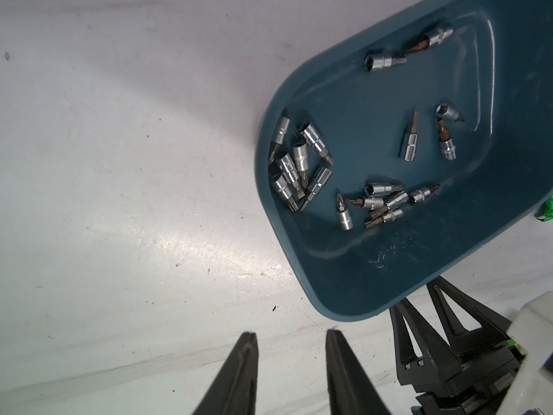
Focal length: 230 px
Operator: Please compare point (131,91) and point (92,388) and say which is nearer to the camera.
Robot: Point (131,91)
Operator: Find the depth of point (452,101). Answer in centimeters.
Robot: 20.3 cm
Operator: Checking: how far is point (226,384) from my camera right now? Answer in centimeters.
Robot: 6.6 cm
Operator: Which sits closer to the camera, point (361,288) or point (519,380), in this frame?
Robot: Point (519,380)
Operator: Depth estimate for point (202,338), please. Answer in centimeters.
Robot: 21.8 cm
